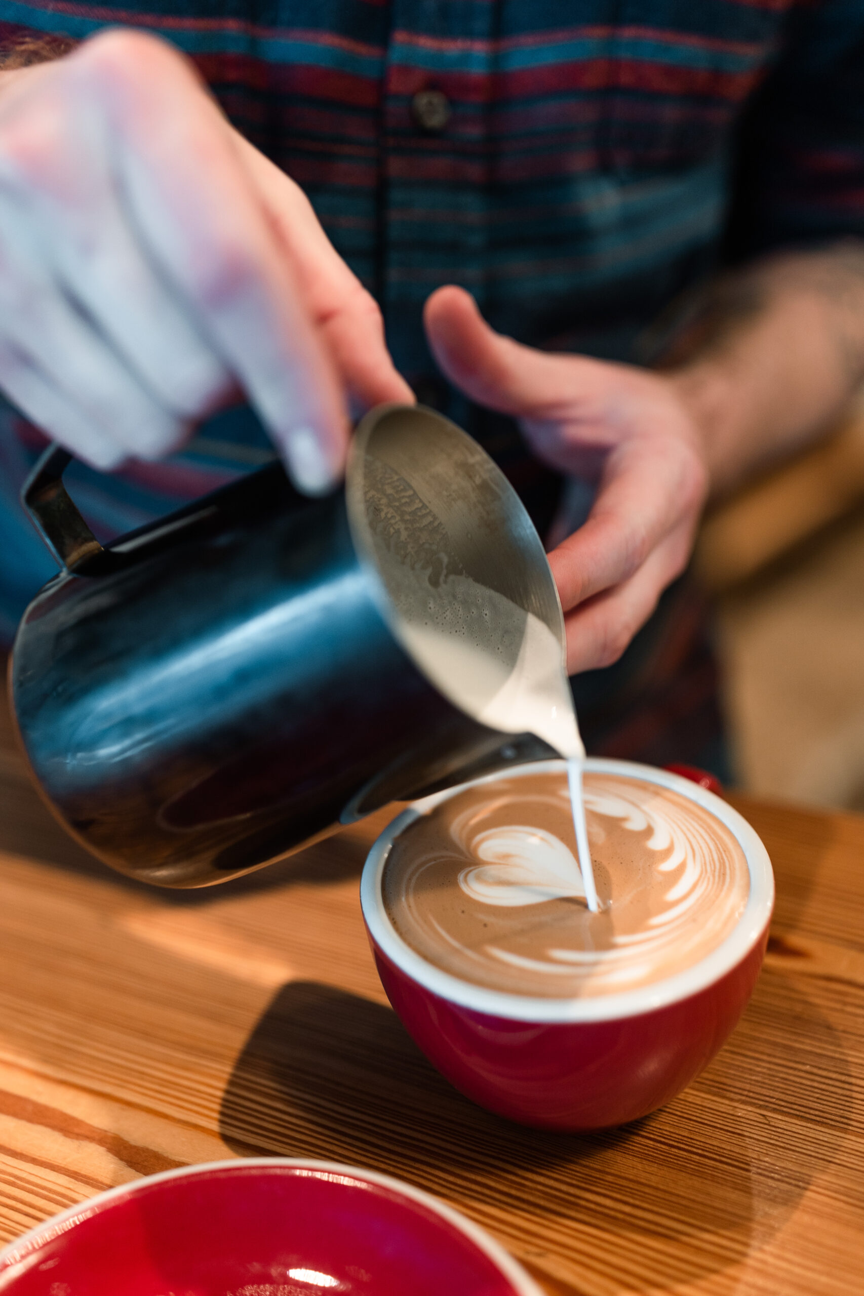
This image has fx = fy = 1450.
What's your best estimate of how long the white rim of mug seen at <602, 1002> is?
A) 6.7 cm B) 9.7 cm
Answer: B) 9.7 cm
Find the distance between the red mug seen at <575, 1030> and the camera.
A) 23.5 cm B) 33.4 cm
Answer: B) 33.4 cm
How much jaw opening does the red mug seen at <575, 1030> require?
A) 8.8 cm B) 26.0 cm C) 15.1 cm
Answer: A) 8.8 cm
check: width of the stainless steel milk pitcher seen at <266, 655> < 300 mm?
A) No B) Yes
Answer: B) Yes
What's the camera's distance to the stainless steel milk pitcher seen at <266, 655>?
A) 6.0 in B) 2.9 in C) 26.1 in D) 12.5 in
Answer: D) 12.5 in
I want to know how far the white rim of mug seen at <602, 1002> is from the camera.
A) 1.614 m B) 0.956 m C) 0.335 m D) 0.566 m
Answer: C) 0.335 m
